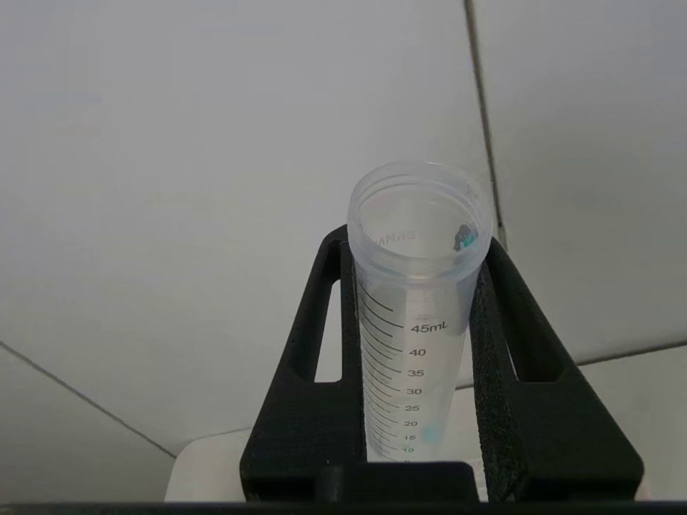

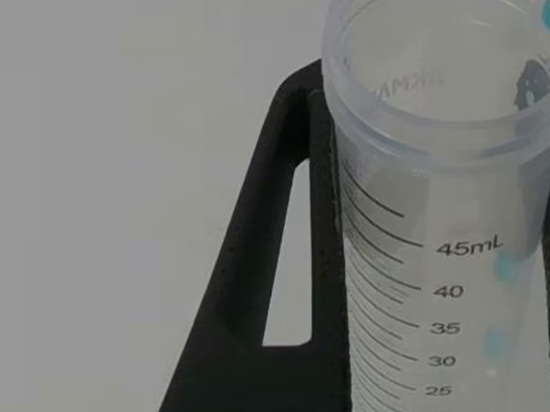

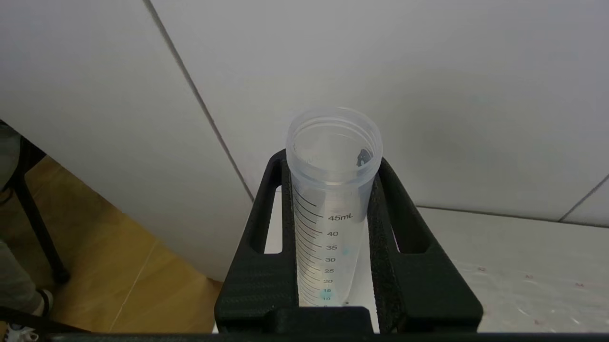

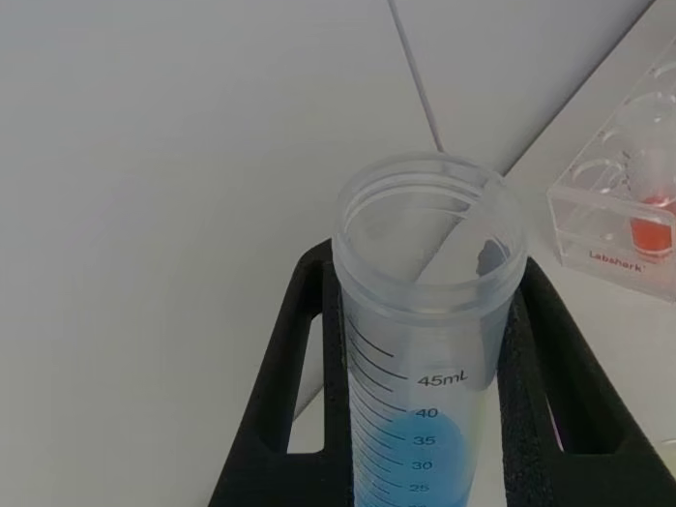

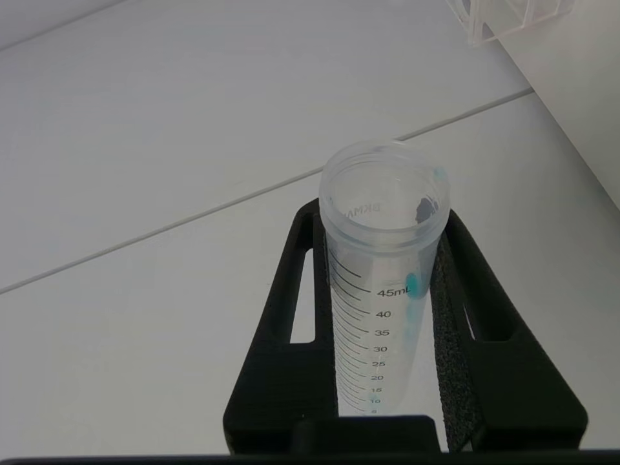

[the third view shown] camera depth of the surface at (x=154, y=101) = 36cm.
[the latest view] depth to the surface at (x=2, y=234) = 50cm.
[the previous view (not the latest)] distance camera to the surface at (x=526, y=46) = 53cm.
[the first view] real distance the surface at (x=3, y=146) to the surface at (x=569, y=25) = 31cm.
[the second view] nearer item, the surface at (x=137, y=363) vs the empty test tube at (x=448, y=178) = The empty test tube at (x=448, y=178).
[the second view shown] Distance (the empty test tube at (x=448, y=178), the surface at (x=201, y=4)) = 29cm.
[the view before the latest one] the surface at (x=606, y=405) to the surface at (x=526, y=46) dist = 51cm.
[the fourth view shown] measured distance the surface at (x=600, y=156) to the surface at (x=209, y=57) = 26cm.
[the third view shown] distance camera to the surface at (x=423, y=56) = 23cm.
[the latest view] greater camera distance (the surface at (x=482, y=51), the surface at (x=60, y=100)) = The surface at (x=60, y=100).
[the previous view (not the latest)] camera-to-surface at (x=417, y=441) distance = 12cm.
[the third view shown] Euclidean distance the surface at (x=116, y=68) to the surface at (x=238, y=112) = 14cm.
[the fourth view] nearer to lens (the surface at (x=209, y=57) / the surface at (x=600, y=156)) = The surface at (x=209, y=57).
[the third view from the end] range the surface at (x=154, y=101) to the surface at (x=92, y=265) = 130cm.
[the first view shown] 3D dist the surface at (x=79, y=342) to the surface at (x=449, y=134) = 35cm.
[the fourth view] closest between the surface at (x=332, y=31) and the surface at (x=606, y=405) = The surface at (x=606, y=405).
